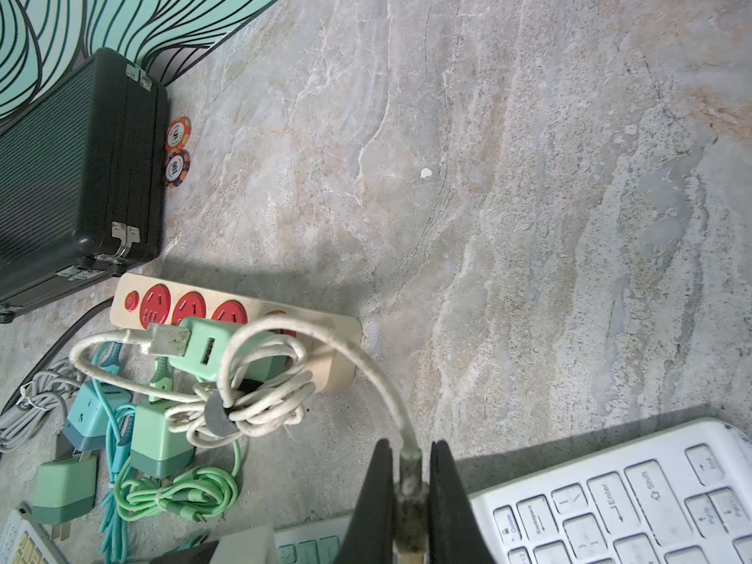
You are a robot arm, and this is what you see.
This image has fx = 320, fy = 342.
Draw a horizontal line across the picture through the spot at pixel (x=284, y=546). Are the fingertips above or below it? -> above
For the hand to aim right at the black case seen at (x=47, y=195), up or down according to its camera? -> up
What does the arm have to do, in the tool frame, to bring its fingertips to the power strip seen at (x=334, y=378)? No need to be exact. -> left: 5cm, down: 5cm, forward: 9cm
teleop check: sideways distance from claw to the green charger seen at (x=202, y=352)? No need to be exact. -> left: 11cm
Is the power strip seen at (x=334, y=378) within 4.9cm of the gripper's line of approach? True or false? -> false
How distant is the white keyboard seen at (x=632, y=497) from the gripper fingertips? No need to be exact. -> 12cm
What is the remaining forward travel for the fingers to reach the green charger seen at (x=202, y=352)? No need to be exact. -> 7cm
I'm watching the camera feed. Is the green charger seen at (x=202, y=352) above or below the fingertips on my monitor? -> above
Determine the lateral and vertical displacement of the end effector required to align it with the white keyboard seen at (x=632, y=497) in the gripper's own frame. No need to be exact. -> right: 10cm, down: 6cm
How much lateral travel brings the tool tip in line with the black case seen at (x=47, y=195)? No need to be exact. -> left: 35cm
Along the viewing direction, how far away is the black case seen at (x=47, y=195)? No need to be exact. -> 31cm
